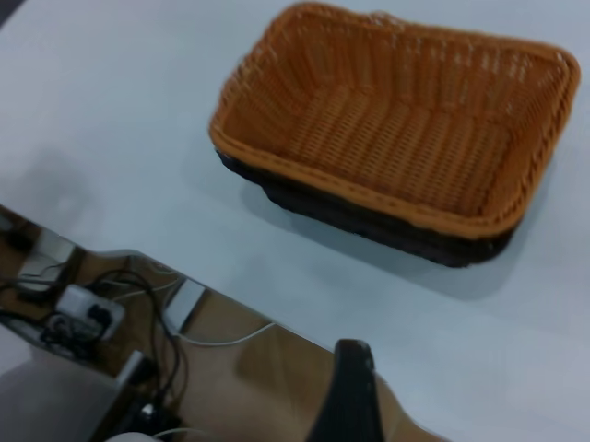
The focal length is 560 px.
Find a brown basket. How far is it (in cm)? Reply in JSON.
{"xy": [396, 129], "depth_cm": 59.2}
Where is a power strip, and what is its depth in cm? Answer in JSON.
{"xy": [83, 318], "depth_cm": 147.4}
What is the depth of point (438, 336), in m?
0.537
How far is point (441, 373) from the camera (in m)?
0.522
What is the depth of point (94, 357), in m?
1.521
